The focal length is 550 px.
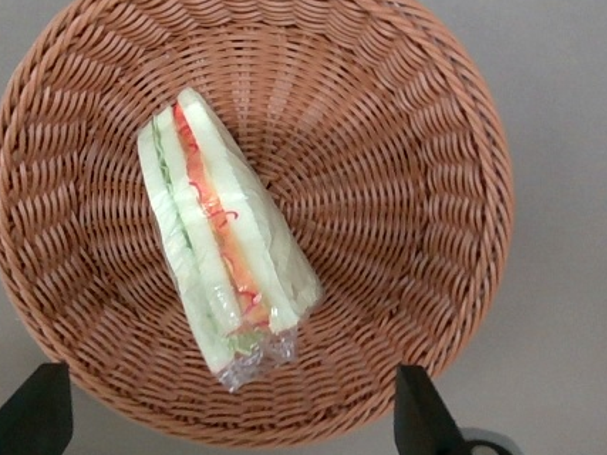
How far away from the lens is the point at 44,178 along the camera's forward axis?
12.43 inches

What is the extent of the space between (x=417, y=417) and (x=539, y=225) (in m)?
0.278

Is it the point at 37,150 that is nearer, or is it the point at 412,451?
the point at 412,451

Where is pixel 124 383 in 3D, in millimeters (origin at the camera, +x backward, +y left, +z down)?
(-345, 112, 97)

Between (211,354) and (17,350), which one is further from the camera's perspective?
(17,350)

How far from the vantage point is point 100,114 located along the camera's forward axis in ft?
1.071

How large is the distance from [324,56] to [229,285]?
0.488 ft

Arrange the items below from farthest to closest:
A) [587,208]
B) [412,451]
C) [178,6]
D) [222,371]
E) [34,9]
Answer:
[587,208], [34,9], [178,6], [222,371], [412,451]

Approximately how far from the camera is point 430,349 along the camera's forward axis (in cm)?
33.3

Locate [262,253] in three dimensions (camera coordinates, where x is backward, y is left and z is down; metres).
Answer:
(-0.255, 0.019, 0.012)

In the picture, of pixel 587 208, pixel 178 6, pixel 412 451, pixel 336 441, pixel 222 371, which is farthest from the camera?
pixel 336 441

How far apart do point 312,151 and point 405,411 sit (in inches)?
8.56

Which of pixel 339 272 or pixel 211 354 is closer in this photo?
pixel 211 354

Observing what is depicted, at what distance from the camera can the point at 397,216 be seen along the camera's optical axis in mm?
348

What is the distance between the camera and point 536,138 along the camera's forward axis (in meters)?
0.350

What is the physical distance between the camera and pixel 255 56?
31.7cm

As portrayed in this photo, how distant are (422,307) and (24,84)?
0.856 feet

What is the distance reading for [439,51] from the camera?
27.3 cm

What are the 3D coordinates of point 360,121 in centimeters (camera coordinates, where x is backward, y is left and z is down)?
(-33.0, -3.4, -6.4)

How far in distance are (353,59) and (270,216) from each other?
0.112 m

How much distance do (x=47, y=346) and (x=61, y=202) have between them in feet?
0.285

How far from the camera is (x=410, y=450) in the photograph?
0.436 ft

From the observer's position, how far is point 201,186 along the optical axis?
10.81 inches
